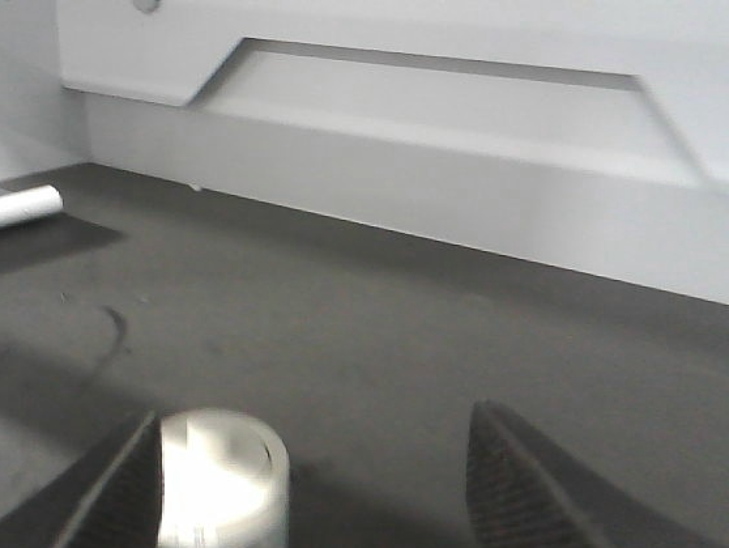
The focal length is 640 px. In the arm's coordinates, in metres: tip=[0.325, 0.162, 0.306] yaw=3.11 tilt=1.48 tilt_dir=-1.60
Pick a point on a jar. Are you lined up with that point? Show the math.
Jar: pixel (213, 523)
Where the gripper would land if it went straight down: below the picture
Error right in the picture ≈ -0.039 m
Error up in the picture ≈ 0.126 m
Picture right, in the arm's axes = (cos(yaw), sin(yaw)) = (cos(3.11), sin(3.11)) = (-1.000, 0.032)
Picture up, in the arm's axes = (-sin(yaw), cos(yaw)) = (-0.032, -1.000)
Move = error right × picture right + error up × picture up = -0.039 × (-1.000, 0.032) + 0.126 × (-0.032, -1.000) = (0.035, -0.127) m
Target = tip + move = (0.325, 0.162) + (0.035, -0.127) = (0.360, 0.035) m
Distance to move = √(0.035² + (-0.127)²) = 0.132 m
Lined up (within 0.02 m)? 0.132 ≥ 0.02, so no
